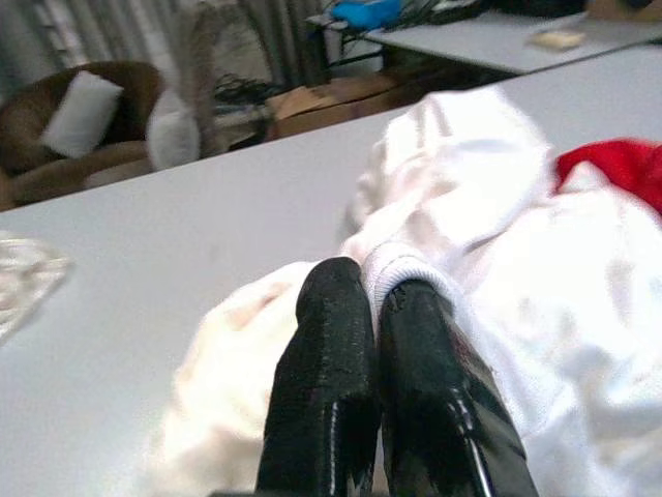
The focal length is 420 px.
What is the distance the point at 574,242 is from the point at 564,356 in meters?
0.07

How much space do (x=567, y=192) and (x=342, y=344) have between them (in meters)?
0.32

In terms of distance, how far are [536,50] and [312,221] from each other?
65.7 centimetres

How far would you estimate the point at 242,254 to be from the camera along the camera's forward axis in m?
0.41

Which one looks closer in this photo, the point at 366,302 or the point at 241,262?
the point at 366,302

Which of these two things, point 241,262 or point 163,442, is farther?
point 241,262

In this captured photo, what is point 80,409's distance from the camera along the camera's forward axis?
0.29 m

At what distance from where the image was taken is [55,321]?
1.230ft

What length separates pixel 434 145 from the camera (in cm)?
34.3

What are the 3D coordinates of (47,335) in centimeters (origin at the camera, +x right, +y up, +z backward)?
(-24.6, -7.4, -36.0)

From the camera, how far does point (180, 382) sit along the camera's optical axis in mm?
233

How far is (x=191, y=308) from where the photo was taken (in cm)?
35.7

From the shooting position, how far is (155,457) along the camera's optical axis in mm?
195

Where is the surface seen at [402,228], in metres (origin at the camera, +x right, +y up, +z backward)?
(0.043, 0.013, -0.263)

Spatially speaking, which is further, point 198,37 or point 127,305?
point 198,37

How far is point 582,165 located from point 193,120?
1.08 metres

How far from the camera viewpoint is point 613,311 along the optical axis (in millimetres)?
181
